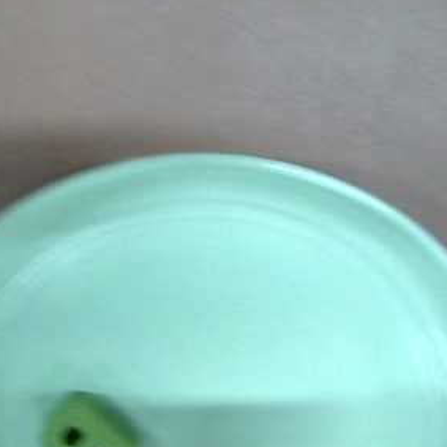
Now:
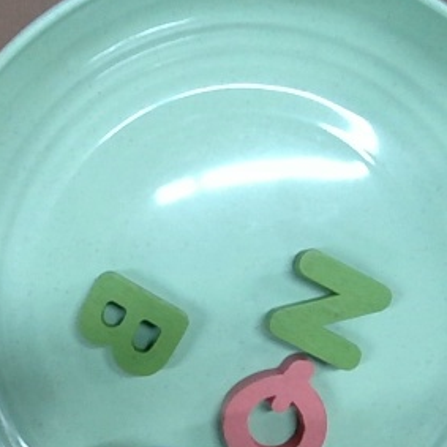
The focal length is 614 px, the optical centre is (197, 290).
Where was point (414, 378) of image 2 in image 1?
out of view
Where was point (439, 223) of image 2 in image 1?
[391, 418]
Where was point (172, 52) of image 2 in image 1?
[183, 215]
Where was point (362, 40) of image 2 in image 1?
[368, 249]
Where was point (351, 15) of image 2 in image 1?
[364, 228]
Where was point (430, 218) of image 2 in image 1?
[383, 412]
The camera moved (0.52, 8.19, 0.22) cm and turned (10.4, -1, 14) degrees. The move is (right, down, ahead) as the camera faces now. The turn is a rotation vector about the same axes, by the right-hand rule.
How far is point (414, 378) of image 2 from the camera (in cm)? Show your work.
Match in image 1: out of view, so can't triangulate
Depth by eye ≈ 19.3 cm
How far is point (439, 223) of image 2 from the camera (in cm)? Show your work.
Match in image 1: (391, 418)
Lens distortion: small
Without the rotation = (391, 418) rotated by (-10.4, 1, -14) degrees = (453, 484)
Disparity in y = 484 - 223 = 261 px
Pixels from centre = 484 - 290 = 194 px
Depth = (focal length · move down - pixels from centre · move ahead) / disparity = (614 · 8.19 - 194 · 0.22) / 261 = (5028.66 - 42.68) / 261 = 4985.98 / 261 = 19.1 cm
